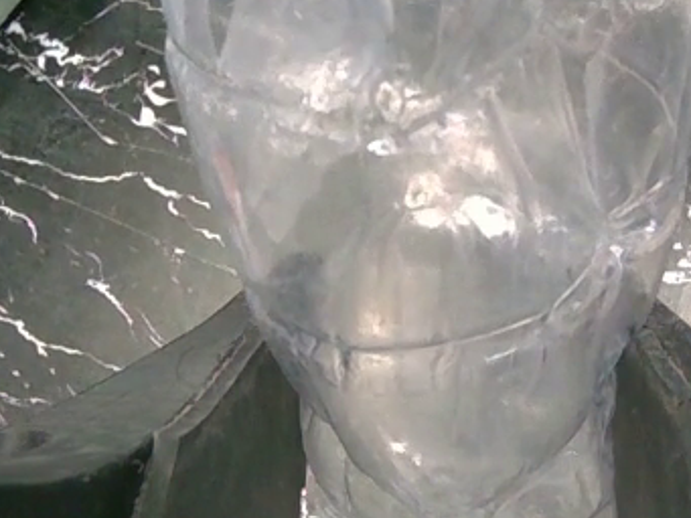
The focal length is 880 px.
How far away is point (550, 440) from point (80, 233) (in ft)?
1.102

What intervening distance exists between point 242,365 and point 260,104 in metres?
0.034

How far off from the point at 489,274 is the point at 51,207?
0.354 metres

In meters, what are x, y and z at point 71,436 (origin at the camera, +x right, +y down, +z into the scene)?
(-0.023, 0.015, 0.081)

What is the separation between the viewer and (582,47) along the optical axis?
0.259 feet

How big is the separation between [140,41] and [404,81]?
14.63 inches

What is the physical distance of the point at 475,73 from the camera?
7.7 centimetres

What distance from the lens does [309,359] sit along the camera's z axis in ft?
0.301

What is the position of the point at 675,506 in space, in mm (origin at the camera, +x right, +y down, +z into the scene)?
(32, 24, 83)

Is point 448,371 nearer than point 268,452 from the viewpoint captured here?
Yes

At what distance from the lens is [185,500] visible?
7.9 cm

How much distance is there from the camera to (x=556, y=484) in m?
0.104

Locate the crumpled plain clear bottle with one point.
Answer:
(438, 47)

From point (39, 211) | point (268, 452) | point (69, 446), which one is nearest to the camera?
point (69, 446)

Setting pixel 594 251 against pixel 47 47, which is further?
pixel 47 47

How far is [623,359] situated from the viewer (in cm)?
10.6

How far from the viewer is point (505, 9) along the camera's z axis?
75 mm

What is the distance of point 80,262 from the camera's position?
15.71 inches
